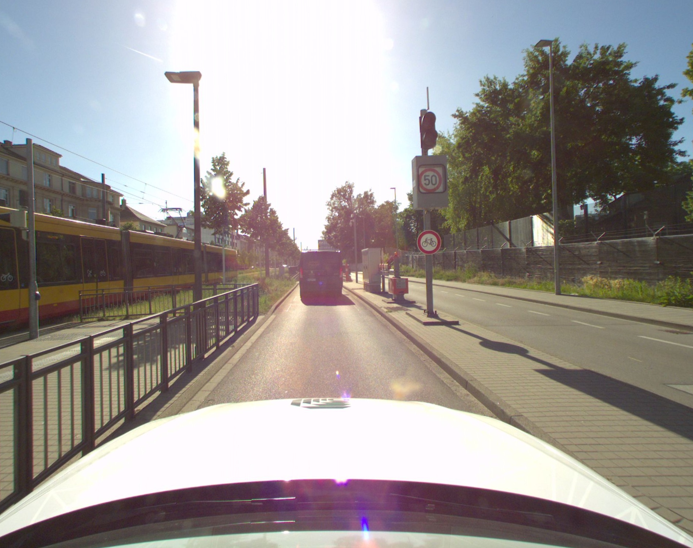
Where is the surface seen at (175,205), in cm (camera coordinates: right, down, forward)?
(-1082, -426, 2148)

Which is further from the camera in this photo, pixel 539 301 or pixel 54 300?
pixel 539 301

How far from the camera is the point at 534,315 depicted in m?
10.4

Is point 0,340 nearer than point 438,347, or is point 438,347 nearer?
point 438,347

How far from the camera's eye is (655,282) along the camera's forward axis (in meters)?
13.2

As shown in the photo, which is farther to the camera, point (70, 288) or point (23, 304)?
point (70, 288)

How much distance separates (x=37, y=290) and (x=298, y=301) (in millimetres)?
8395

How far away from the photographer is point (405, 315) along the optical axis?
9.32 meters

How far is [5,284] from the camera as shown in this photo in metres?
8.19

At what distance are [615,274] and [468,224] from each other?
1469 inches

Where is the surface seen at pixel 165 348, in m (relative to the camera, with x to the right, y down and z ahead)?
(-2.20, 0.89, 4.16)

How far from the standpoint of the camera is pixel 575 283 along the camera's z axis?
1695 cm

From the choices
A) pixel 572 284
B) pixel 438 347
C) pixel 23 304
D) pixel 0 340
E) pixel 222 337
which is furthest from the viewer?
pixel 572 284

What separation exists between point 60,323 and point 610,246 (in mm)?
19506

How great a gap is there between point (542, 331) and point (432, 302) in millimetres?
5731

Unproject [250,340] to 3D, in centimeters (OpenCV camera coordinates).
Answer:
(-192, 130, 697)

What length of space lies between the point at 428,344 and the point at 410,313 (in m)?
3.11

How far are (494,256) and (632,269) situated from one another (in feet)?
32.8

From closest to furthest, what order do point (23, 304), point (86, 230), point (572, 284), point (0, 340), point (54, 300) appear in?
point (0, 340)
point (23, 304)
point (54, 300)
point (86, 230)
point (572, 284)

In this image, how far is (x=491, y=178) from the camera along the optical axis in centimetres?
3057

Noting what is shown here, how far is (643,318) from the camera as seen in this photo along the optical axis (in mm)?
9699

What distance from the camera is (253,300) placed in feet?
32.4

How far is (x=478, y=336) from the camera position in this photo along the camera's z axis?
265 inches
